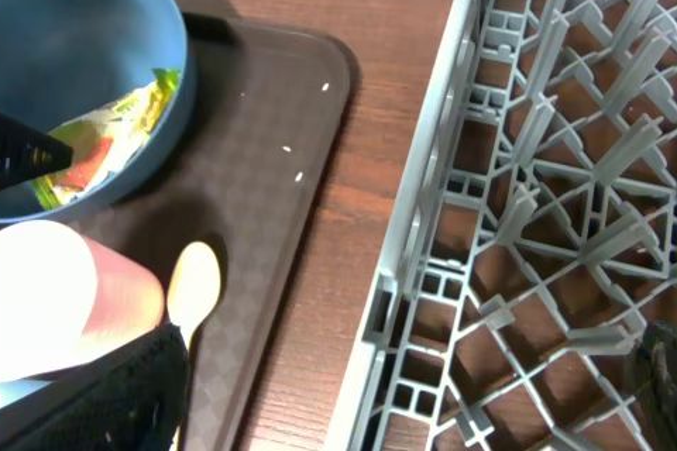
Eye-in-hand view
The pink cup would fall on which page of a book spread, left or right, if the image is printed as-is? Left.
To reach the pink cup from the image centre, should the gripper move towards or away from the image's left edge? Towards.
